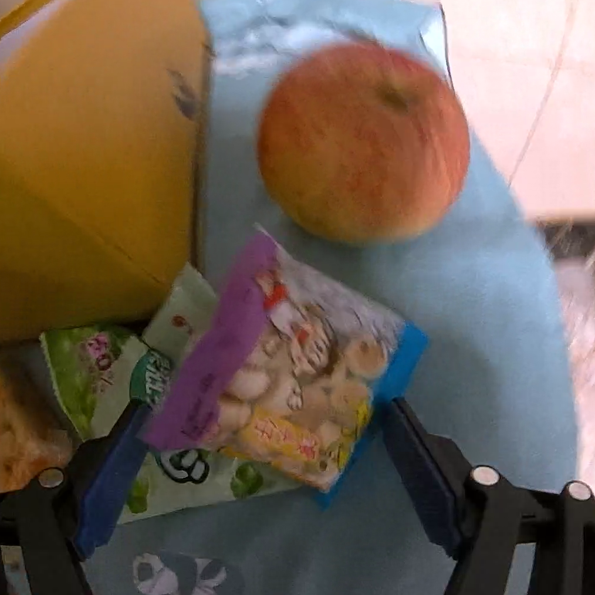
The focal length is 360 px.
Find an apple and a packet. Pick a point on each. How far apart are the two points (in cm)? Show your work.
Apple: pixel (362, 139), depth ~ 8.9 cm
Packet: pixel (291, 369), depth ~ 9.9 cm
Offset across the image ~ 6.6 cm
Depth offset = 9.9 - 8.9 = 1.0 cm
Straight-line distance = sqrt(offset across the image**2 + depth offset**2) = sqrt(6.6**2 + 1.0**2) = 6.7 cm
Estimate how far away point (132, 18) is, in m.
0.103
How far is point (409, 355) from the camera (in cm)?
11.0
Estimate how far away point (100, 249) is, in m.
0.087
